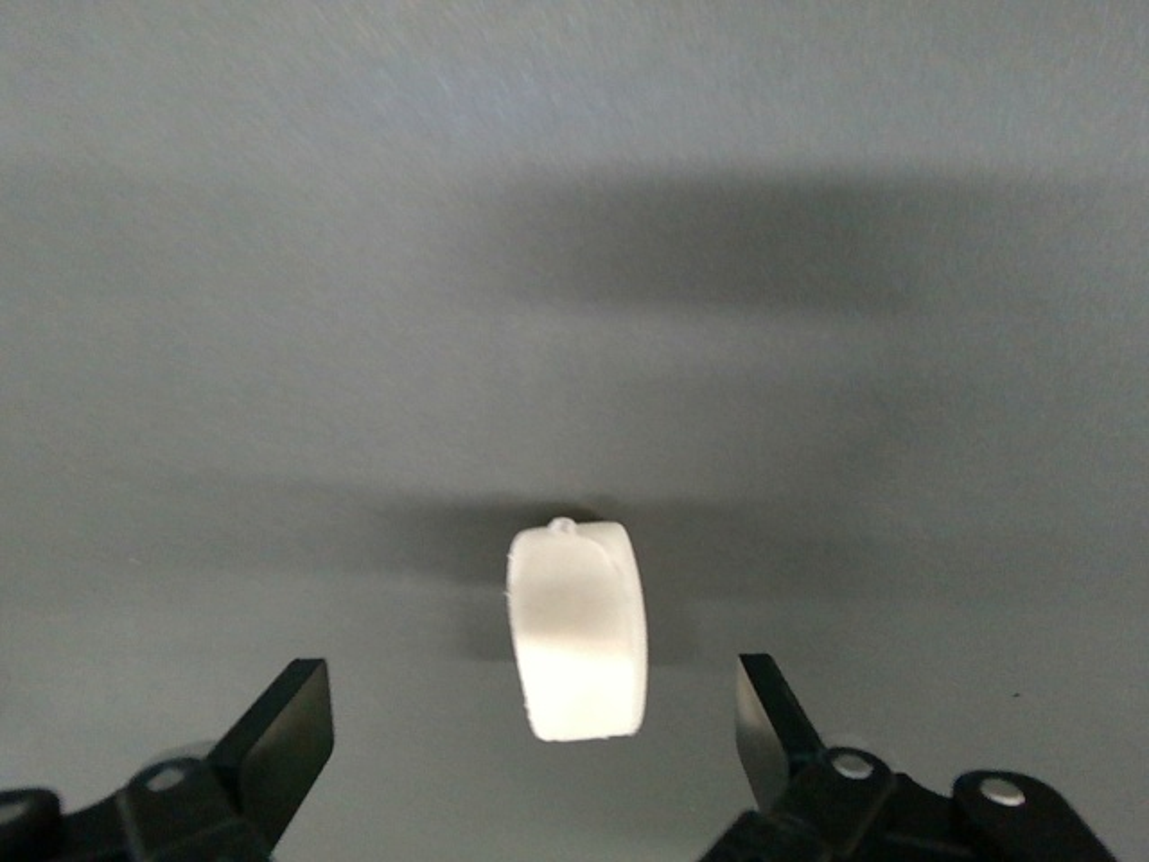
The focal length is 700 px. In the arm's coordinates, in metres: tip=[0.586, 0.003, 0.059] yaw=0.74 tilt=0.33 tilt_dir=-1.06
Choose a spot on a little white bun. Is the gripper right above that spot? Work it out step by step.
Little white bun: at (577, 633)
Spot straight below the gripper: (552, 610)
Error right in the picture ≈ 0.007 m
Error up in the picture ≈ -0.007 m
Picture right, in the arm's axes = (cos(yaw), sin(yaw)) = (cos(0.74), sin(0.74)) = (0.738, 0.674)
Picture up, in the arm's axes = (-sin(yaw), cos(yaw)) = (-0.674, 0.738)
Move = error right × picture right + error up × picture up = 0.007 × (0.738, 0.674) + (-0.007) × (-0.674, 0.738) = (0.010, 0.000) m
Goal = tip + move = (0.586, 0.003) + (0.010, 0.000) = (0.596, 0.003) m
Length of the move = √(0.010² + 0.000²) = 0.010 m
Lined up (within 0.02 m)? 0.010 < 0.02, so yes
